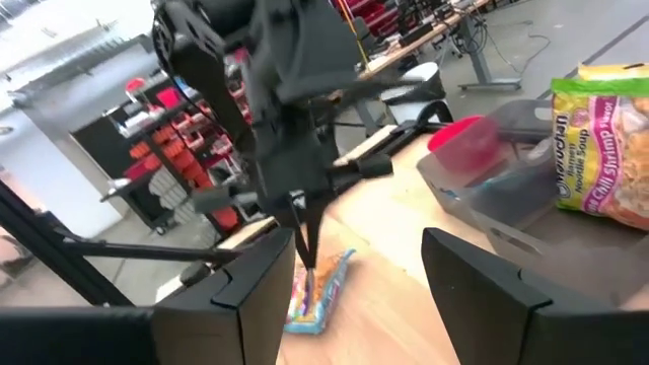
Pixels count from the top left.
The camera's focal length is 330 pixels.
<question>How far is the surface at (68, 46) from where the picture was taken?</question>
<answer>Around 387.5 cm</answer>
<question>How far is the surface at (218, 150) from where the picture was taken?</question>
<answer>Around 225.4 cm</answer>
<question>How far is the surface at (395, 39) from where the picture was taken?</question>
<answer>Around 269.7 cm</answer>
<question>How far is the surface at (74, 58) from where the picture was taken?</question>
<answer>Around 407.6 cm</answer>
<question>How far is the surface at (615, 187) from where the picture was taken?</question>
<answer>Around 30.3 cm</answer>
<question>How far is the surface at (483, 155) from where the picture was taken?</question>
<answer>Around 52.4 cm</answer>
